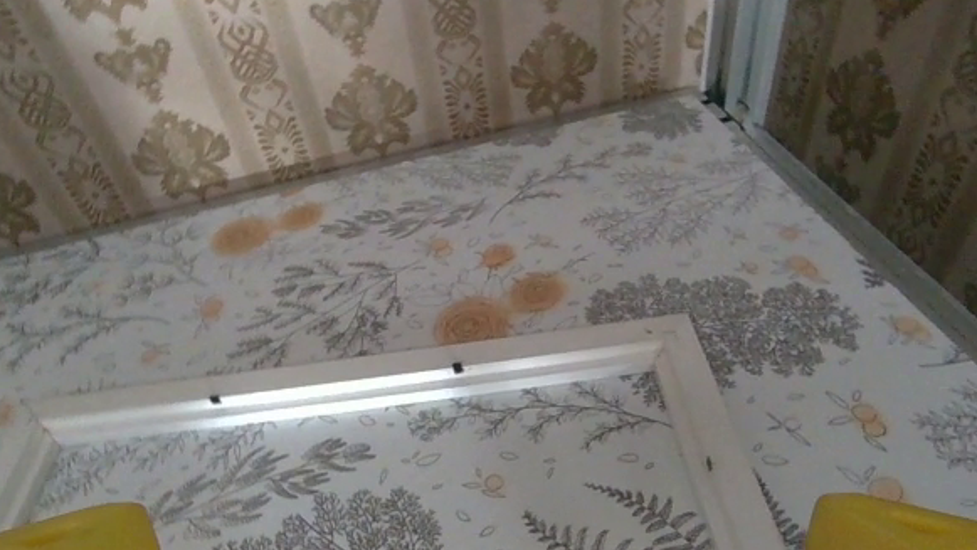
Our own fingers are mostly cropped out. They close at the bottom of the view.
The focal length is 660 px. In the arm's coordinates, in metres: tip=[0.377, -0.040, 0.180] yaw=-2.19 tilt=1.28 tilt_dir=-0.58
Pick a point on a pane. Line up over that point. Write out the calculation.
Pane: pixel (512, 537)
Going straight down, the gripper lands: below the image
Error right in the image ~ -0.008 m
Error up in the image ~ 0.082 m
Image right, in the arm's axes = (cos(yaw), sin(yaw)) = (cos(-2.19), sin(-2.19)) = (-0.580, -0.814)
Image up, in the arm's axes = (-sin(yaw), cos(yaw)) = (0.814, -0.580)
Move = error right * image right + error up * image up = -0.008 * (-0.580, -0.814) + 0.082 * (0.814, -0.580) = (0.071, -0.041) m
Goal = tip + move = (0.377, -0.040) + (0.071, -0.041) = (0.448, -0.081) m
Length of the move = sqrt(0.071**2 + (-0.041)**2) = 0.082 m
Lined up to begin with (within 0.02 m)? 0.082 >= 0.02, so no
